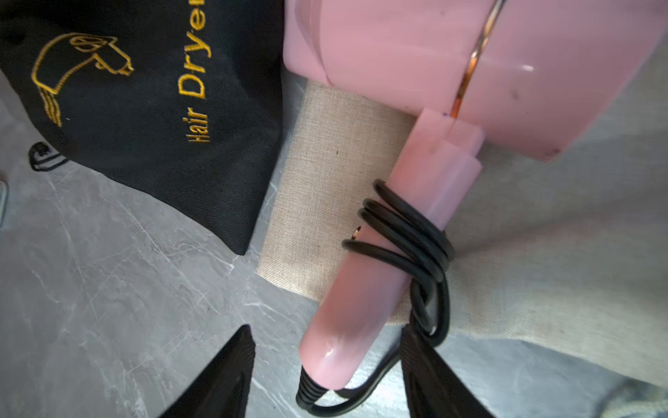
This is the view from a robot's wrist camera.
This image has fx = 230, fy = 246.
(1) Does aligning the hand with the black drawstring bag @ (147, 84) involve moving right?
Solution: no
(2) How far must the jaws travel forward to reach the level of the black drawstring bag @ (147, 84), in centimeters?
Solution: 7.9 cm
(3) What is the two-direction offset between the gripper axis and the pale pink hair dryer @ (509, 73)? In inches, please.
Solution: right by 2.3 in; up by 3.5 in
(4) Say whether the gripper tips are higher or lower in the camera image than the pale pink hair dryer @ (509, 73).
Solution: lower
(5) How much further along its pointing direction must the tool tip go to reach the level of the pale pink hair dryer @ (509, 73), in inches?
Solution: 1.0 in
